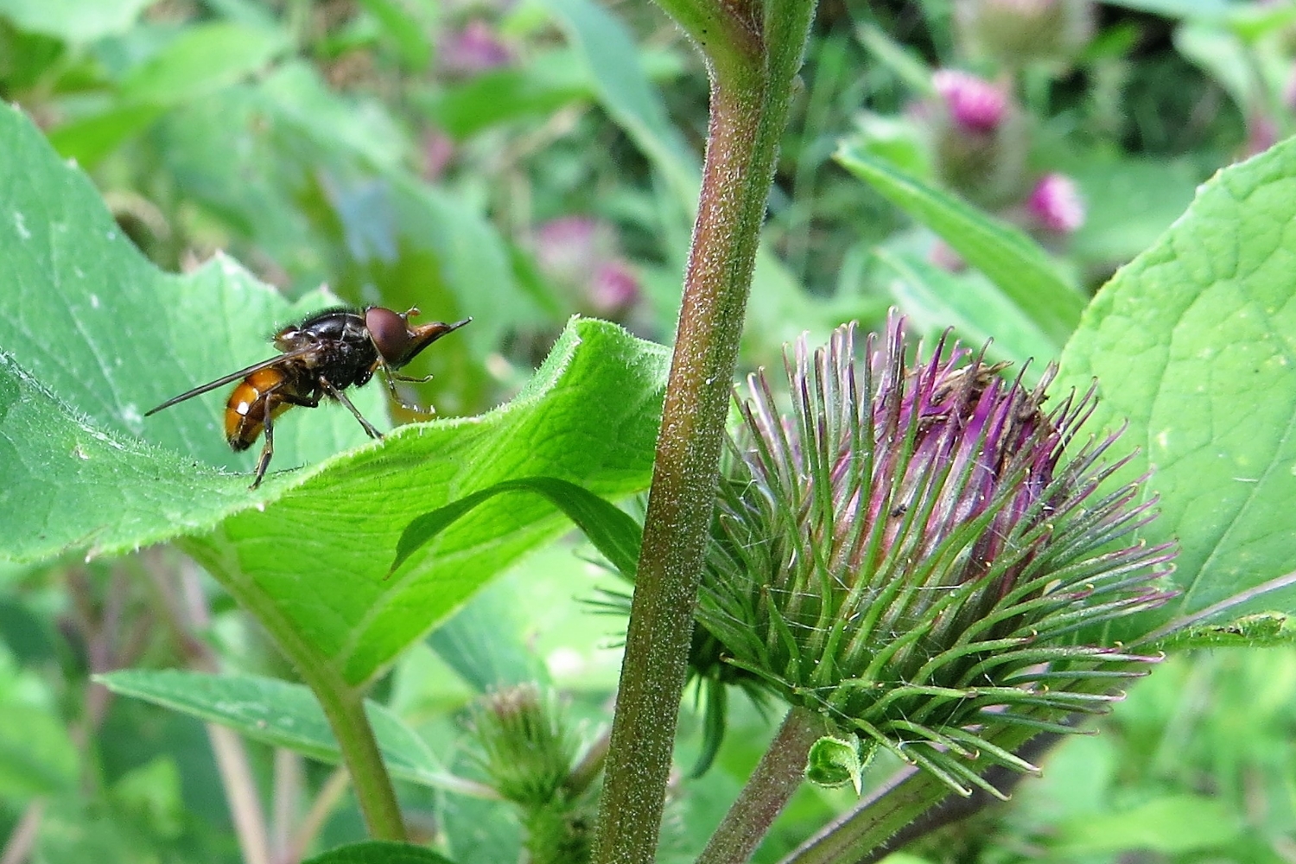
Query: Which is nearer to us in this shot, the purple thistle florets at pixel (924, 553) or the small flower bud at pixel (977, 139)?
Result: the purple thistle florets
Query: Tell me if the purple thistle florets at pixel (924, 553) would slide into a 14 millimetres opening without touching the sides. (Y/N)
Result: N
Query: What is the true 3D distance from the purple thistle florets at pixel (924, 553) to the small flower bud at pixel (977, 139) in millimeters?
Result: 180 millimetres
